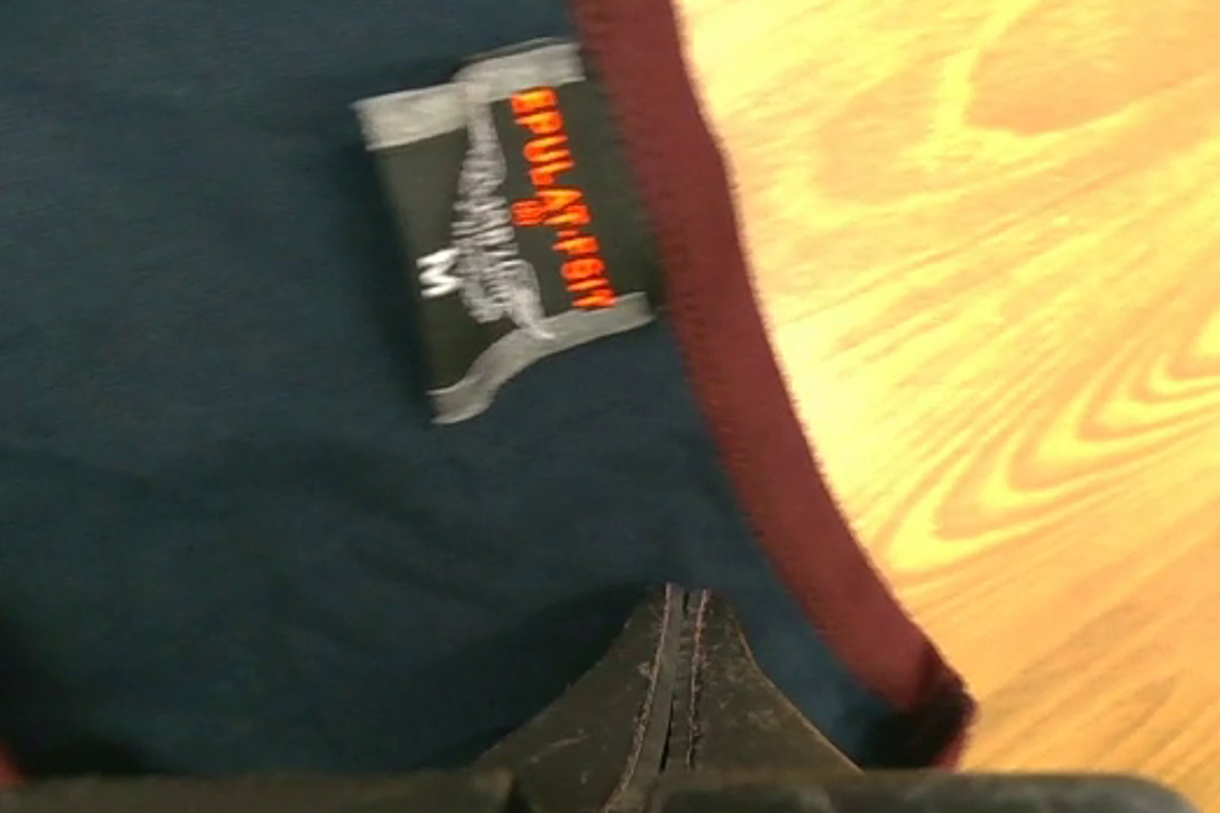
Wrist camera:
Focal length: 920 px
**If the image were mistakenly rotated a full 360 degrees, which side of centre would the navy cloth at (241, 564) land on, right or left?**
left

**Rotate the picture 90 degrees anticlockwise: which edge, bottom or top, is the navy cloth at (241, 564) now closer to?**
bottom

